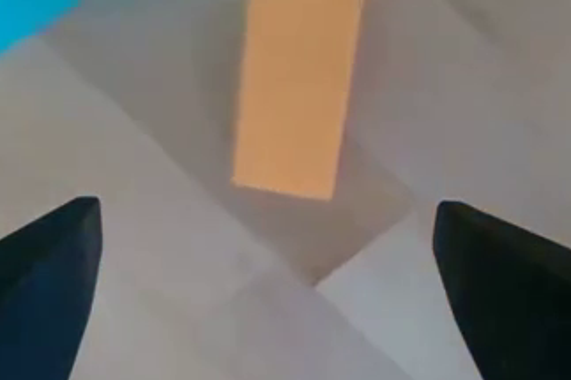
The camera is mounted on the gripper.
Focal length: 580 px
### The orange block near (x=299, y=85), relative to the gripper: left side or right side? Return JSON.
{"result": "right"}

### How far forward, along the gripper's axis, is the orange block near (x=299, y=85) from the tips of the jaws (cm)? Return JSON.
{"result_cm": 5.9}

